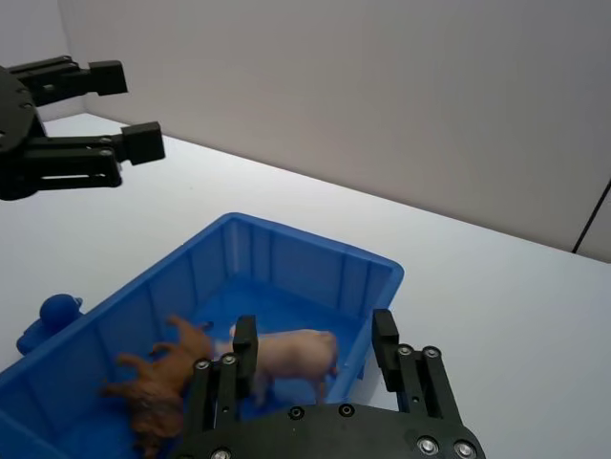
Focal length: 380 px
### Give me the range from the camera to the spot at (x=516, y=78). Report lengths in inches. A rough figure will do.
I'd say 16 inches.

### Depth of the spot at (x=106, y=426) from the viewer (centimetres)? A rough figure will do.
I'd estimate 25 centimetres.

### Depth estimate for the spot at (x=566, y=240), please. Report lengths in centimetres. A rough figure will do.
About 46 centimetres.

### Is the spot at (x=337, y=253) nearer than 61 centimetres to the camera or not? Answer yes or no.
Yes.

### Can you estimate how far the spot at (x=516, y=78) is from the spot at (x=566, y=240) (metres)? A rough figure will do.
Estimated: 0.21 metres.

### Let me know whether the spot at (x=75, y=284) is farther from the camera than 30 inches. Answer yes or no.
No.

